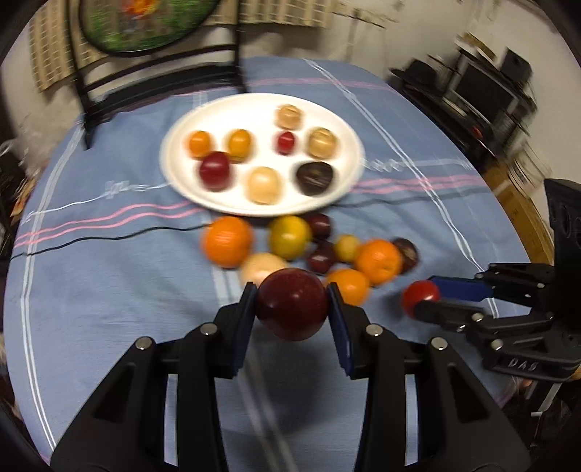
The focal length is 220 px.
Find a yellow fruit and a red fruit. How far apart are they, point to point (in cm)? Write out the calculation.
Yellow fruit: at (289, 238), depth ≈ 19.3 cm
Red fruit: at (291, 302), depth ≈ 9.6 cm
Gap across the image ≈ 2.5 cm
Depth gap = 19.3 − 9.6 = 9.7 cm
Straight-line distance = √(gap across the image² + depth gap²) = √(2.5² + 9.7²) = 10.0 cm
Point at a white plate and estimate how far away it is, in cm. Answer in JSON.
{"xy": [251, 112], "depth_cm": 32.1}
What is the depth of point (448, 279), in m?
0.143
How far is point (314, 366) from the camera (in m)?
0.161
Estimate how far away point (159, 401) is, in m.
0.047
